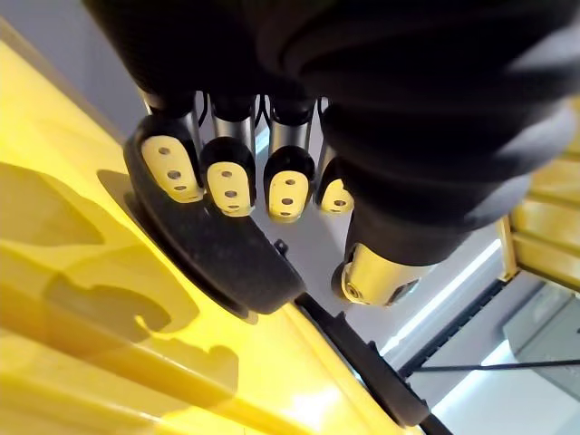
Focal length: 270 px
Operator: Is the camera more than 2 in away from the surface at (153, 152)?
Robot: Yes
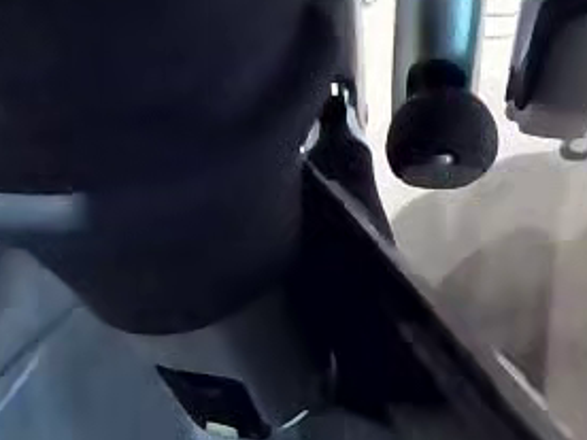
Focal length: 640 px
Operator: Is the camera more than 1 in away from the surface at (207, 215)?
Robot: Yes
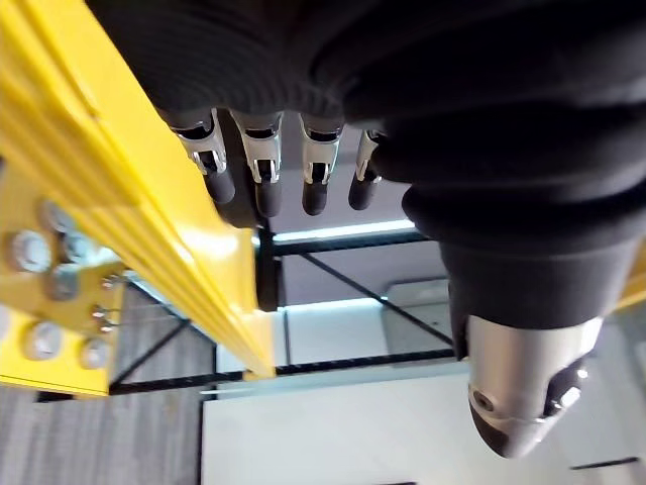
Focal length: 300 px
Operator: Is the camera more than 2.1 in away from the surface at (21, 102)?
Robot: Yes
